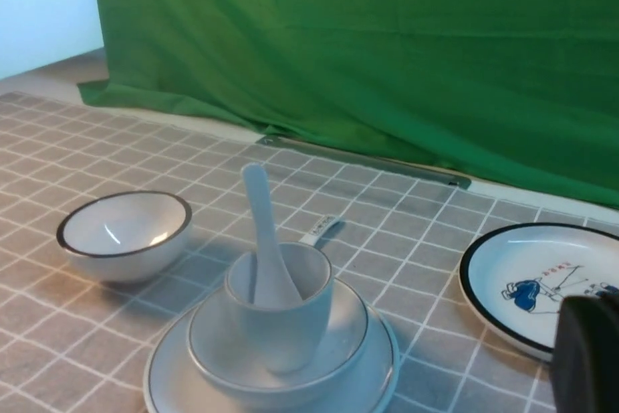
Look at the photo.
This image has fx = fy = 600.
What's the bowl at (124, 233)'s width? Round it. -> About 0.11 m
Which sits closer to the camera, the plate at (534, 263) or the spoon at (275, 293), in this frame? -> The spoon
